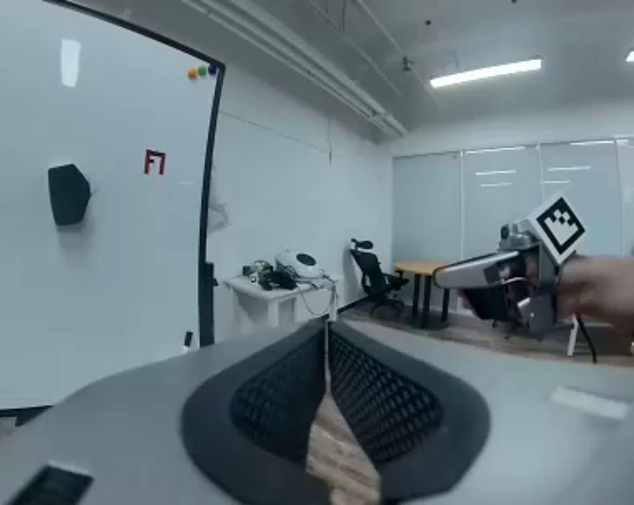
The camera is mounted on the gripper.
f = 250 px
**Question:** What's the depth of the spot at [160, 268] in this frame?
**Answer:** Roughly 55.8 centimeters

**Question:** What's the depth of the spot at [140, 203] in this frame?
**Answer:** Roughly 49.6 centimeters

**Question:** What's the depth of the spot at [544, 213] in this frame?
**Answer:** Roughly 22.8 centimeters

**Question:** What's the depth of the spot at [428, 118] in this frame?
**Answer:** Roughly 327.9 centimeters

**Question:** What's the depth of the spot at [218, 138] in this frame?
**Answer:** Roughly 188.6 centimeters

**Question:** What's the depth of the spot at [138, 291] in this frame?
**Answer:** Roughly 52.3 centimeters

